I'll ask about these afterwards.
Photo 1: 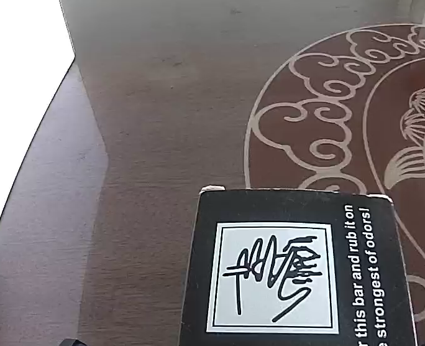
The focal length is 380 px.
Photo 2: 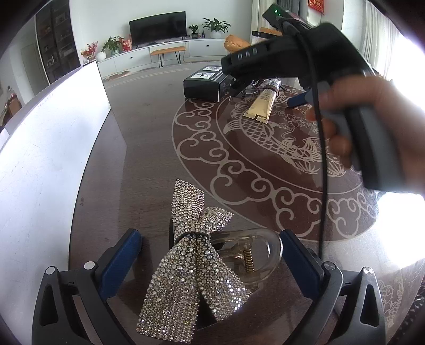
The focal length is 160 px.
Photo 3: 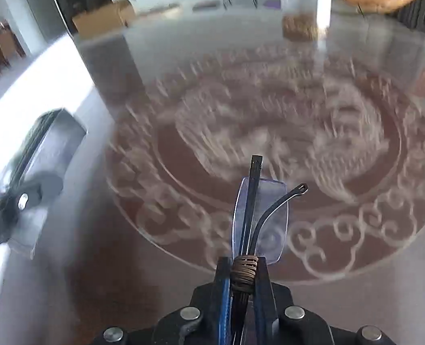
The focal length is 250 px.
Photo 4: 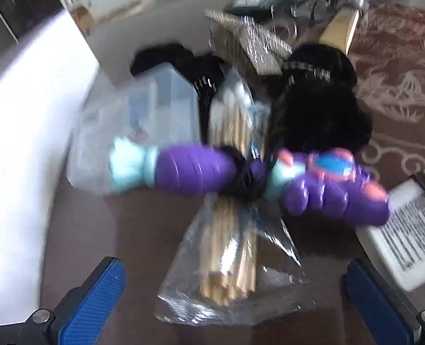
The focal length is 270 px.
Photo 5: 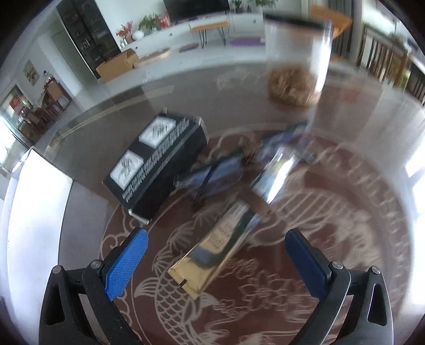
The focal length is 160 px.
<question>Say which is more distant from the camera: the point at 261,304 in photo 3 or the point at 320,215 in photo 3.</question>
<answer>point at 320,215 in photo 3</answer>
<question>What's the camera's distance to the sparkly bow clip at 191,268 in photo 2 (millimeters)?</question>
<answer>69</answer>
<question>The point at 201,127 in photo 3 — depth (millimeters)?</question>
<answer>237</answer>
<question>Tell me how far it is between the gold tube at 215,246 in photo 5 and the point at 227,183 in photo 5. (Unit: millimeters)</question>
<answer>59</answer>
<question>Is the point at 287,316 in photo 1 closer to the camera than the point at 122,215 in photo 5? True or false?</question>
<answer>true</answer>
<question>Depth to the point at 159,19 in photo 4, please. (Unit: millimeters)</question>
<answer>362</answer>
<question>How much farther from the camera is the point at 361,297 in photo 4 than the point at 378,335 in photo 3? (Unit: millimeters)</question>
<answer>33</answer>
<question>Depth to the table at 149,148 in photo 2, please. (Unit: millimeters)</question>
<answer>170</answer>
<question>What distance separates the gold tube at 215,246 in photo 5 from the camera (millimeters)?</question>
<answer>115</answer>
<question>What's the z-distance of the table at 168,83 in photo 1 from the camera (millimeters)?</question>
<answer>216</answer>
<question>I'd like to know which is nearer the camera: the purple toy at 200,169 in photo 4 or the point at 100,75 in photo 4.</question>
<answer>purple toy at 200,169 in photo 4</answer>
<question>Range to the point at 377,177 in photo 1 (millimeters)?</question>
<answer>154</answer>
